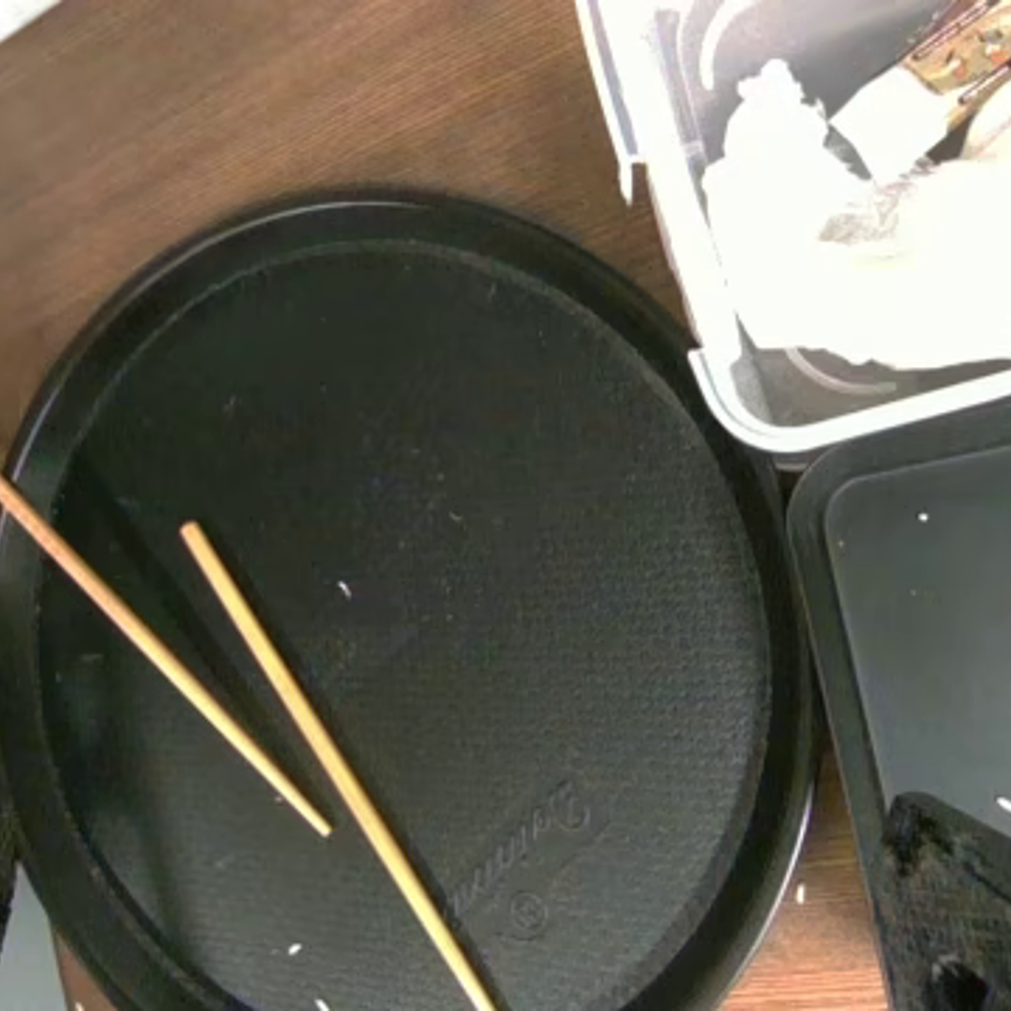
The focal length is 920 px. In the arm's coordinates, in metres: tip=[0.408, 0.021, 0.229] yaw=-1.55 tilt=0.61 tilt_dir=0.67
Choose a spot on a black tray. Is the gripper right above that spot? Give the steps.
Black tray: pixel (374, 388)
Spot straight below the gripper: (709, 639)
Error right in the image ≈ -0.127 m
Error up in the image ≈ 0.092 m
Image right, in the arm's axes = (cos(yaw), sin(yaw)) = (cos(-1.55), sin(-1.55)) = (0.021, -1.000)
Image up, in the arm's axes = (-sin(yaw), cos(yaw)) = (1.000, 0.021)
Move = error right × image right + error up × image up = -0.127 × (0.021, -1.000) + 0.092 × (1.000, 0.021) = (0.089, 0.129) m
New position = tip + move = (0.408, 0.021) + (0.089, 0.129) = (0.497, 0.150) m
Distance to move = √(0.089² + 0.129²) = 0.157 m
Lined up (within 0.02 m)? 0.157 ≥ 0.02, so no
